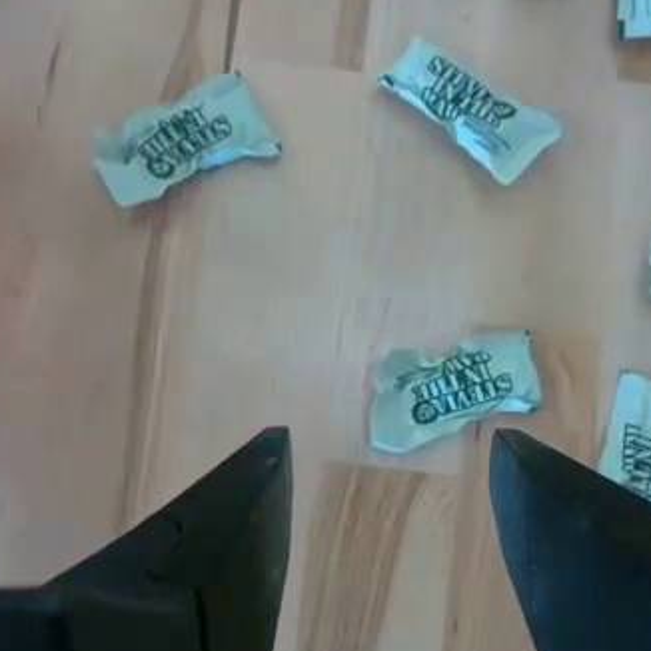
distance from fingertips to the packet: 3.6 inches
